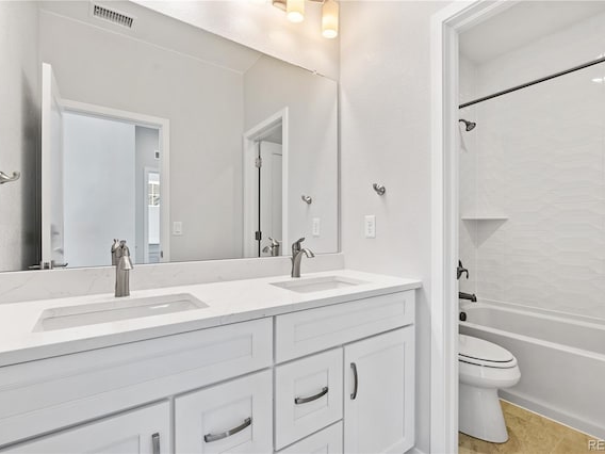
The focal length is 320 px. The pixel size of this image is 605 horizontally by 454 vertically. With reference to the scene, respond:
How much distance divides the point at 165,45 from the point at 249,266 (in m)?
1.06

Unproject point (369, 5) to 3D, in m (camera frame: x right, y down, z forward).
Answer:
(0.37, -1.21, 1.71)

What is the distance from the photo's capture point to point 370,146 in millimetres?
1707

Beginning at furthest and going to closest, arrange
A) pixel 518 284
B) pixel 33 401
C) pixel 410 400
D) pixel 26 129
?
pixel 518 284, pixel 410 400, pixel 26 129, pixel 33 401

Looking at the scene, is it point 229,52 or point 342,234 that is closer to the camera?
point 229,52

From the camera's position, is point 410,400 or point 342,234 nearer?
point 410,400

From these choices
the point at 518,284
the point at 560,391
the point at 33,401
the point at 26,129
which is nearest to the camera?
the point at 33,401

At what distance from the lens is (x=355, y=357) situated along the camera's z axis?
3.87 feet

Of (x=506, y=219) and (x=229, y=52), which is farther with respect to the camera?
(x=506, y=219)

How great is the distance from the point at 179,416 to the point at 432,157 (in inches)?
51.7

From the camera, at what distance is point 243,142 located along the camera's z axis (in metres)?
1.60

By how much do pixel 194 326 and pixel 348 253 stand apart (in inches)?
45.4

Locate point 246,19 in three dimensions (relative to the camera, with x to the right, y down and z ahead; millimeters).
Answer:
(-276, -1037, 1594)

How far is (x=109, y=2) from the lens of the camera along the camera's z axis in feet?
4.21

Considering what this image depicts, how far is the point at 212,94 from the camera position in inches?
59.9

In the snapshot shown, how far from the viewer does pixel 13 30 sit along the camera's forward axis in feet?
3.67

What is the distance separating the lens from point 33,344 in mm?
677

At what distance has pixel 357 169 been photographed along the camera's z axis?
179 cm

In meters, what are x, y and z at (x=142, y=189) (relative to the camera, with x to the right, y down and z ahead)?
(-0.65, -0.15, 1.32)

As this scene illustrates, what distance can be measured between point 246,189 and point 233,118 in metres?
0.35

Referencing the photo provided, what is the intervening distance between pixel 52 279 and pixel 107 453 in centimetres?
67

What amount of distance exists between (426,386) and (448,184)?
904 millimetres

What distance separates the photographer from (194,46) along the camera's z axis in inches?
57.8
